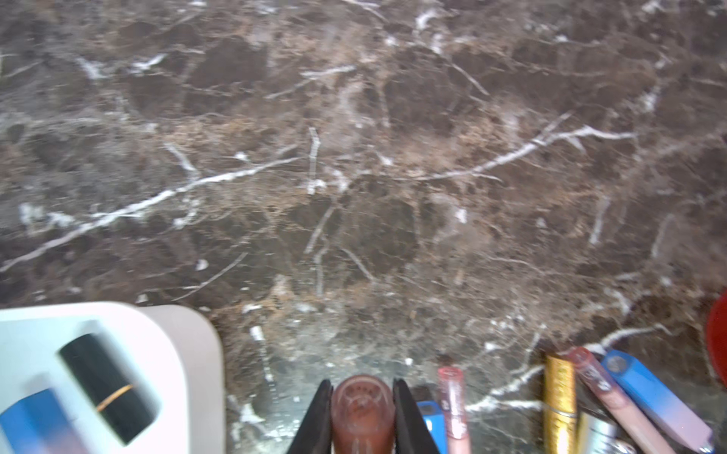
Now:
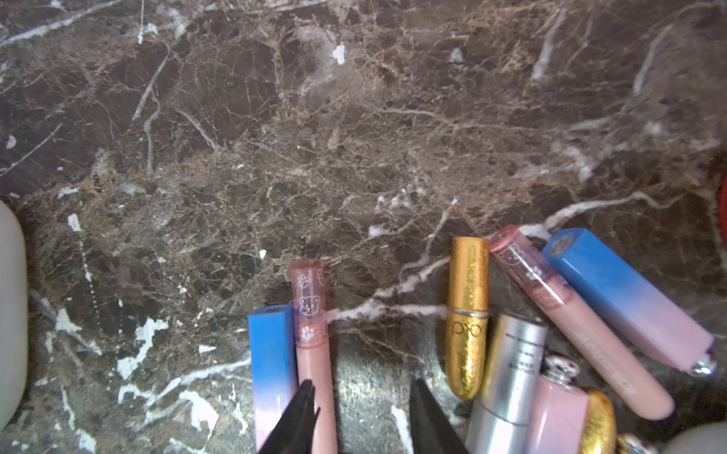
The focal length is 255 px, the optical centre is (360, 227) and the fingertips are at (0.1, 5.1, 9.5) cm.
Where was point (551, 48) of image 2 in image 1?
[601, 223]
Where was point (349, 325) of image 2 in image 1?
[473, 416]
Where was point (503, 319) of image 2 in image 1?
[585, 416]
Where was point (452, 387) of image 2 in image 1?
out of view
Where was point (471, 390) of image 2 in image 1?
out of view
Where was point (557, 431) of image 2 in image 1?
out of view
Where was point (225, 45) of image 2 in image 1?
[378, 202]
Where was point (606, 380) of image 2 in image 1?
out of view
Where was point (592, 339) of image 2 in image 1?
[642, 431]
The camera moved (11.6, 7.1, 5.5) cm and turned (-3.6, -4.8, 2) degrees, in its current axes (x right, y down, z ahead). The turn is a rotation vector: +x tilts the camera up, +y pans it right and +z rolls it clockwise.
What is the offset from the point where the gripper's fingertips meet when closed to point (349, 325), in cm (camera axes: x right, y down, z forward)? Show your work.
Same point in image 1: (473, 416)
Lens distortion: small
Without the rotation = (473, 416) rotated by (3.6, 4.8, -2) degrees = (500, 395)
Disparity in x = 500 - 349 = 151 px
Pixels from centre = 500 - 360 = 140 px
Depth = (focal length × move right - pixels from centre × move ahead) / disparity = (255 × 11.6 - 140 × 5.5) / 151 = (2958 - 770) / 151 = 2188 / 151 = 14.5 cm
Right of the camera ≈ -0.7 cm
Down from the camera ≈ 5.2 cm
Offset = (right, down, depth) - fingertips = (-0.7, 5.2, 14.5) - (0.1, 5.1, 9.5) = (-0.8, 0.1, 5.0) cm
Between the fingers? no
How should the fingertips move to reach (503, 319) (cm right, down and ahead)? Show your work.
Same point in image 1: (585, 416)
Lens distortion: small
Without the rotation = (585, 416) rotated by (3.6, 4.8, -2) degrees = (621, 398)
Disparity in x = 621 - 503 = 118 px
Pixels from centre = 621 - 360 = 261 px
Depth = (focal length × move right - pixels from centre × move ahead) / disparity = (255 × 11.6 - 261 × 5.5) / 118 = (2958 - 1435.5) / 118 = 1522.5 / 118 = 12.9 cm
Right of the camera ≈ 7.2 cm
Down from the camera ≈ 4.3 cm
Offset = (right, down, depth) - fingertips = (7.2, 4.3, 12.9) - (0.1, 5.1, 9.5) = (7.1, -0.8, 3.4) cm
Between the fingers? no
